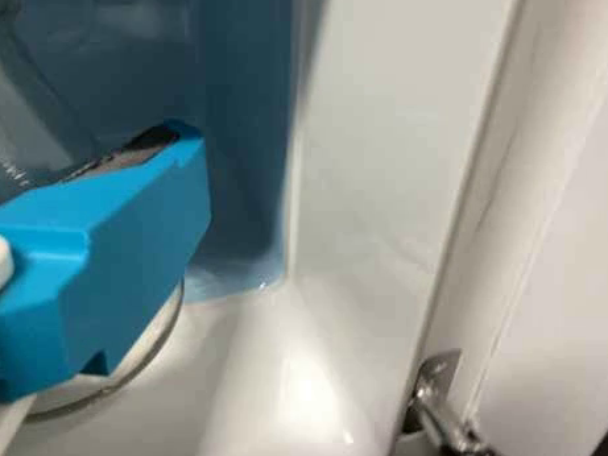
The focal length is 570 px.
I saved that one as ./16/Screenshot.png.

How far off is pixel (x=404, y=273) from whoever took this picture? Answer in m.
roughly 0.142 meters
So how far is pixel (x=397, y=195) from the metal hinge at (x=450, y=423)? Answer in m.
roughly 0.067 meters
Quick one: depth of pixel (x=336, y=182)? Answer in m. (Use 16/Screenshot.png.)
roughly 0.165 meters
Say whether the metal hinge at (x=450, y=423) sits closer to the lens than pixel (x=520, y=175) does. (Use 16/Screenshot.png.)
nope
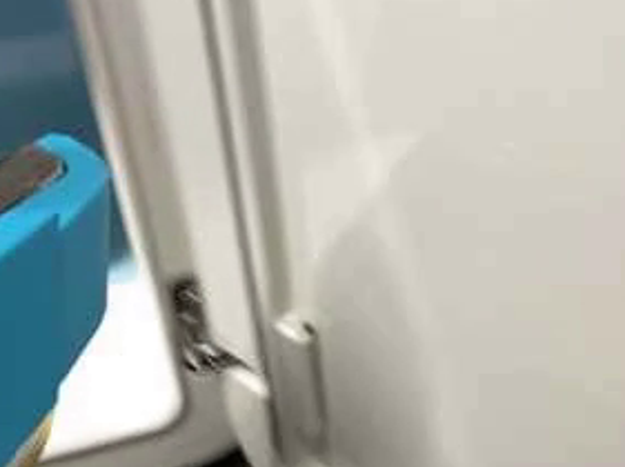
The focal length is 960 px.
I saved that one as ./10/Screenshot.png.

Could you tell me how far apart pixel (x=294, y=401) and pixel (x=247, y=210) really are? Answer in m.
roughly 0.055 meters
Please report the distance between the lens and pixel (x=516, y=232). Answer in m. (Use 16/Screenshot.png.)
roughly 0.119 meters
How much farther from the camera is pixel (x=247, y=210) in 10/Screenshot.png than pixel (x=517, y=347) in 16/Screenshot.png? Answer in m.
0.090 meters
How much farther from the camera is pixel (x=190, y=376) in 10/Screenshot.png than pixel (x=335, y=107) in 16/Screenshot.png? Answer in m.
0.125 meters
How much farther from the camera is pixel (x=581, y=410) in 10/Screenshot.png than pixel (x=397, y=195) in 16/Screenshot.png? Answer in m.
0.036 meters
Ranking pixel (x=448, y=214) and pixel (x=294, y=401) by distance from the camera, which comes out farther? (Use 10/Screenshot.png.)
pixel (x=294, y=401)
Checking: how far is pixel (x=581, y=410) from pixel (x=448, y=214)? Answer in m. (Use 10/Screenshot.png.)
roughly 0.043 meters
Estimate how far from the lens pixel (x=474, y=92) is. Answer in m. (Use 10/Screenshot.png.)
roughly 0.165 meters
